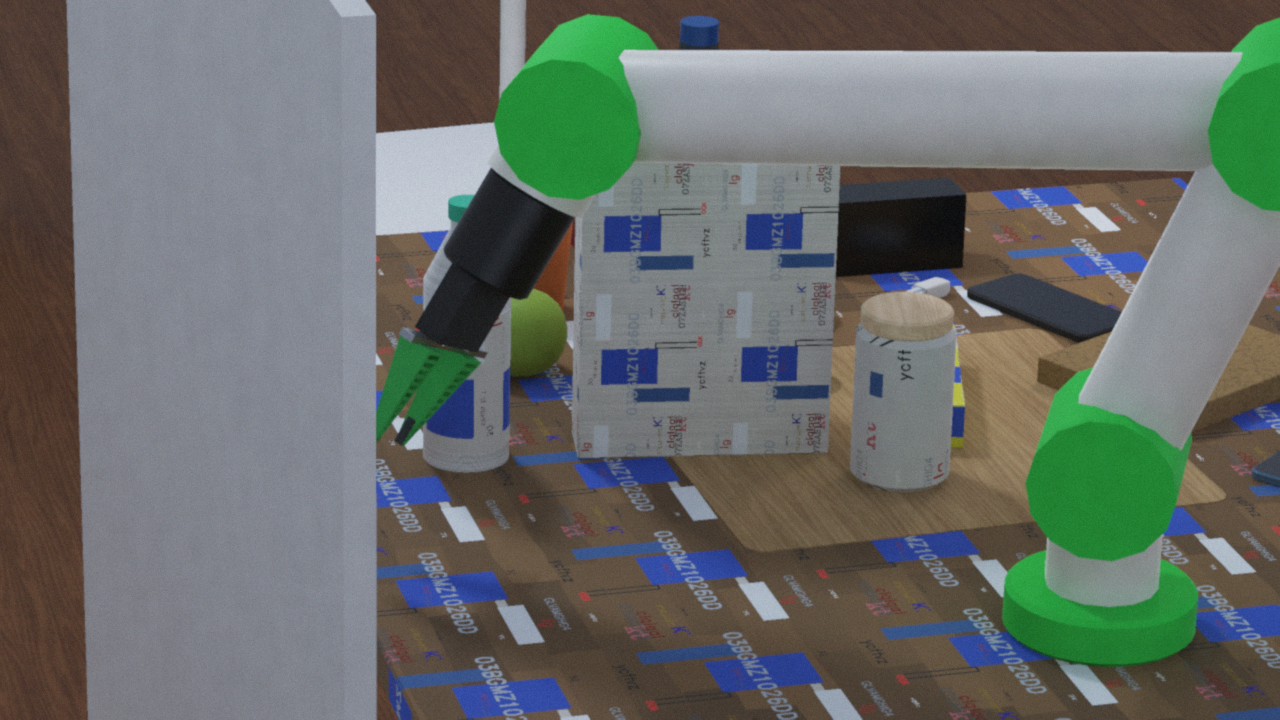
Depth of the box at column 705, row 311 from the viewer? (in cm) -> 316
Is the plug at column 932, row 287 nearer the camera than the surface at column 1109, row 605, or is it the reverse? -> surface at column 1109, row 605
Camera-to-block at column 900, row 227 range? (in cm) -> 359
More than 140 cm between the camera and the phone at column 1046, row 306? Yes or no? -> Yes.
